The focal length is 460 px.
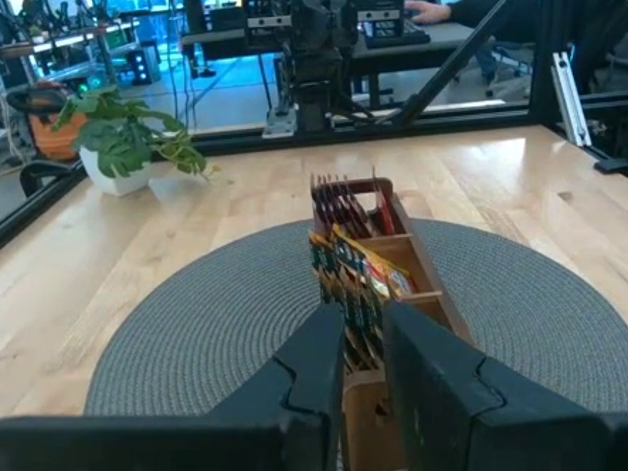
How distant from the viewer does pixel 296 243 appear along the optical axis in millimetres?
462

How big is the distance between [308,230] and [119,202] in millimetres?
285

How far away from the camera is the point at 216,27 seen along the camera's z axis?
140.1 centimetres

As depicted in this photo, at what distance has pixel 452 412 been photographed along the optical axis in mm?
65

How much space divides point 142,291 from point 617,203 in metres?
0.480

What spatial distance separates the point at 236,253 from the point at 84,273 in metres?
0.152

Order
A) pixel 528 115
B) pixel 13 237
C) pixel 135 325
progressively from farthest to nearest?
1. pixel 528 115
2. pixel 13 237
3. pixel 135 325

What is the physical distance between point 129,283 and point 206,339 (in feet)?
0.421

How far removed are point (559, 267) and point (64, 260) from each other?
1.568 feet

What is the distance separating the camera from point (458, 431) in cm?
6.3

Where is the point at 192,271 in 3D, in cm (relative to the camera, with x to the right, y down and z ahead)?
(-11.5, 3.4, 43.5)

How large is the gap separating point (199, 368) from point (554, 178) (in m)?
0.462

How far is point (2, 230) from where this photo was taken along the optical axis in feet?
1.755

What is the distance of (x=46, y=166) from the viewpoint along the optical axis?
73.1cm

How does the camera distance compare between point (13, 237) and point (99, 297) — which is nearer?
point (99, 297)

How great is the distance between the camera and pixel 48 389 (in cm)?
31.7

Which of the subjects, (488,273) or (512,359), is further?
(488,273)

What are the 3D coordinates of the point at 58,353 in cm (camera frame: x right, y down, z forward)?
(-19.4, 9.0, 34.8)

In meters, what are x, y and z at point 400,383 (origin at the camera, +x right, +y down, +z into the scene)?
(0.017, 0.029, 0.089)

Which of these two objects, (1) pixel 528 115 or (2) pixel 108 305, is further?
(1) pixel 528 115

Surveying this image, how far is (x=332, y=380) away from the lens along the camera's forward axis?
0.228 ft

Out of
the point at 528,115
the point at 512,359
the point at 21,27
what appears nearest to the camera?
the point at 512,359

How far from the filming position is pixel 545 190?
51.7 centimetres
